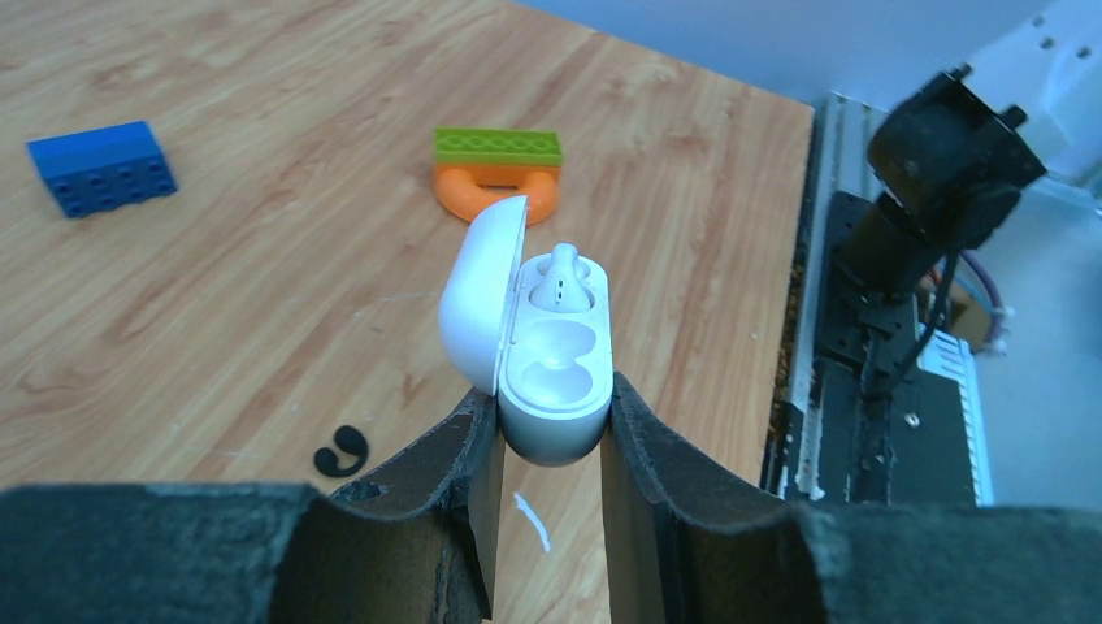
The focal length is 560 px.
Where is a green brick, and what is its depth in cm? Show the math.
Position in the image: (468, 146)
Edge pixels: (434, 145), (560, 148)
Apparent span = √((560 - 434)² + (148 - 145)²) = 126 px
True span ≈ 9.4 cm
Distance = focal length × true span / apparent span = 560 × 9.4 / 126 = 41.8 cm
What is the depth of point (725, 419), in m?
0.342
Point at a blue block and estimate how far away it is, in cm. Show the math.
Position in the image: (102, 165)
Edge pixels: (92, 130), (112, 208)
Apparent span = √((112 - 92)² + (208 - 130)²) = 81 px
True span ≈ 5.0 cm
Distance = focal length × true span / apparent span = 560 × 5.0 / 81 = 34.6 cm
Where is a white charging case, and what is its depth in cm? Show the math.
Position in the image: (529, 354)
Edge pixels: (467, 231), (604, 426)
Apparent span = √((604 - 467)² + (426 - 231)²) = 238 px
True span ≈ 5.1 cm
Distance = focal length × true span / apparent span = 560 × 5.1 / 238 = 12.0 cm
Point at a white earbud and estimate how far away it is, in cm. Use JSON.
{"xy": [560, 295], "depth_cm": 13.5}
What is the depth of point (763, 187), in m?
0.504
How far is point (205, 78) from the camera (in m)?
0.462
